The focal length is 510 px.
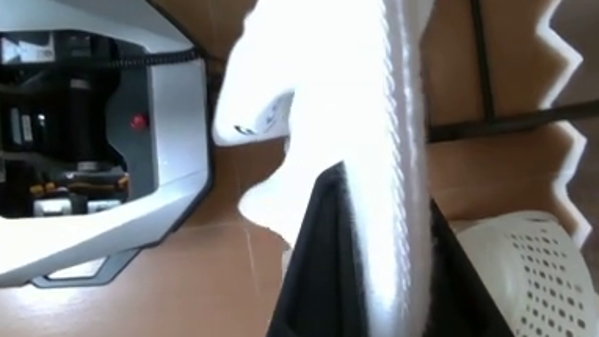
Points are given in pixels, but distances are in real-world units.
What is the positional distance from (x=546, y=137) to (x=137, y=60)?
921mm

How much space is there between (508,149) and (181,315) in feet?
2.875

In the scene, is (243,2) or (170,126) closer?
(170,126)

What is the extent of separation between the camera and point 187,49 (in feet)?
2.929

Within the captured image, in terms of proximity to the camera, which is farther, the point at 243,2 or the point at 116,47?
the point at 243,2

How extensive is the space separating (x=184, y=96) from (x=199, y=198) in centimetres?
18.5

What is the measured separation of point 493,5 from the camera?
1190 mm

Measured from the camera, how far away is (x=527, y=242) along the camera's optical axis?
98.7 cm

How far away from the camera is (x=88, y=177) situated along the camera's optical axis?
987 mm

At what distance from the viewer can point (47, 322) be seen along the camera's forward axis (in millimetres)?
1187

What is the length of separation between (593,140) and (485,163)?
9.63 inches

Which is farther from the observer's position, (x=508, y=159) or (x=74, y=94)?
(x=508, y=159)

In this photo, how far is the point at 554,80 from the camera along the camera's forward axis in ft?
3.895

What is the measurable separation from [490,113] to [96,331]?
1.062 metres

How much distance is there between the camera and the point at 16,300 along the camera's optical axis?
118.1 cm

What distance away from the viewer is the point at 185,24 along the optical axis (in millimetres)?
1162

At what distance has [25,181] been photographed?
98.3 cm

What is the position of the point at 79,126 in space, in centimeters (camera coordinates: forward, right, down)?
(93.4, -39.2, -7.4)

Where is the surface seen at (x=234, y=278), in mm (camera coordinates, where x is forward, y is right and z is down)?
(1196, -151, 261)

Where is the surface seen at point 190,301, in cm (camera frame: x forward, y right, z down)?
(120.1, -25.6, 31.8)

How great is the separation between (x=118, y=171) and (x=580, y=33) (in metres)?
1.029
